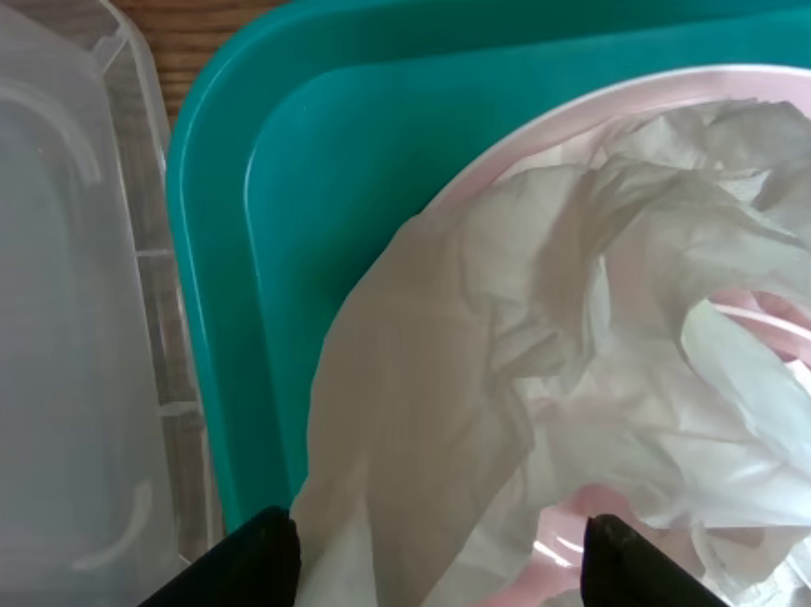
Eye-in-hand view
[request] does the gripper's pointing line pass within 1 inch of the teal plastic serving tray at x=357, y=97
[reply] no
[request] Project the fingertip-to-teal plastic serving tray at x=357, y=97 vector onto the approach axis: how long is it in inches? No need to be exact. Number only.
[reply] 4
